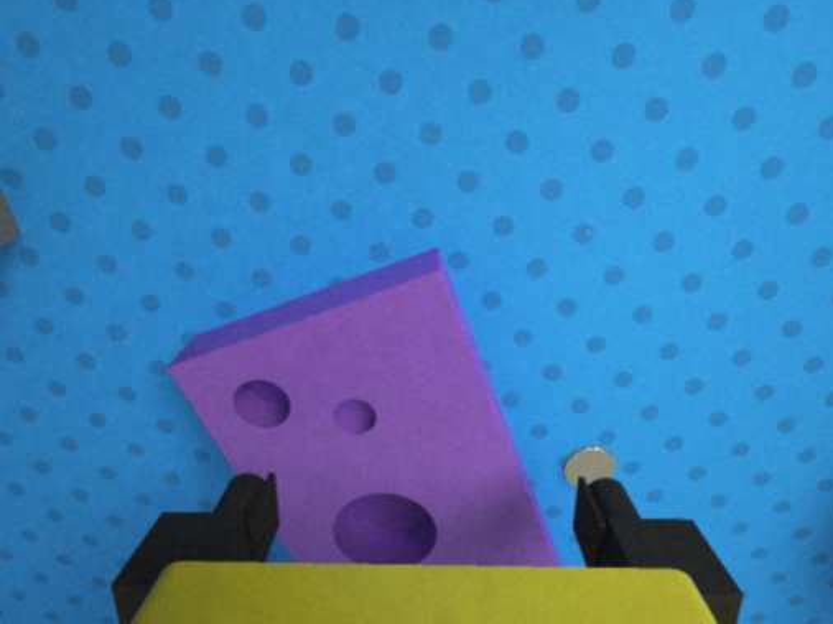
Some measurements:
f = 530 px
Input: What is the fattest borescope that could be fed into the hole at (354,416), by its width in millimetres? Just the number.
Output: 16
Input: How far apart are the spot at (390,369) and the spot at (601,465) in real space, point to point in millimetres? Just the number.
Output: 111
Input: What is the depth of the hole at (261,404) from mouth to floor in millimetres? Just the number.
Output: 16
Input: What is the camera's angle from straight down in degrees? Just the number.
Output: 24
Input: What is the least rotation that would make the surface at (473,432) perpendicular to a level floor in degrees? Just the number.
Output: 90
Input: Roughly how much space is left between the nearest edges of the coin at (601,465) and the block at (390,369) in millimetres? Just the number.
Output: 16
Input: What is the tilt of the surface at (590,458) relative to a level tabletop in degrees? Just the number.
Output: 1
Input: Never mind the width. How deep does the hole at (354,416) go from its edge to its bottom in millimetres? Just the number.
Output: 8
